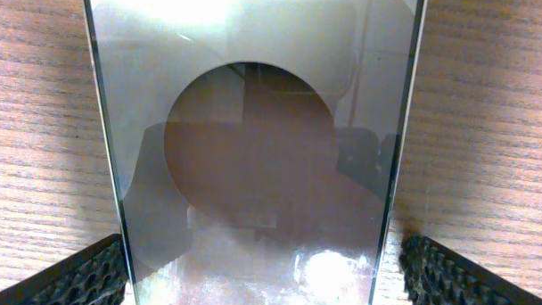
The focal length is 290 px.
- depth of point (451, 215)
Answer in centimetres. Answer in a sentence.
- The estimated depth of point (451, 215) from the camera is 9.1 cm.
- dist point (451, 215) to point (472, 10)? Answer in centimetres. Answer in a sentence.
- Point (451, 215) and point (472, 10) sit about 5.9 cm from each other.
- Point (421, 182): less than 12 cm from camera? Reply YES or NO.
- YES
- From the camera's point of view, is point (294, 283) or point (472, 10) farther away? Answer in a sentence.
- From the camera's viewpoint, the farther of point (472, 10) and point (294, 283) is point (294, 283).
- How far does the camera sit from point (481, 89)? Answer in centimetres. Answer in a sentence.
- Point (481, 89) has a depth from the camera of 7.9 cm.
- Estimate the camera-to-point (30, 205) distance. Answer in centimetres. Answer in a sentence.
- Point (30, 205) has a depth from the camera of 9.2 cm.
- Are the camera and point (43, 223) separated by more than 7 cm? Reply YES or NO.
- YES
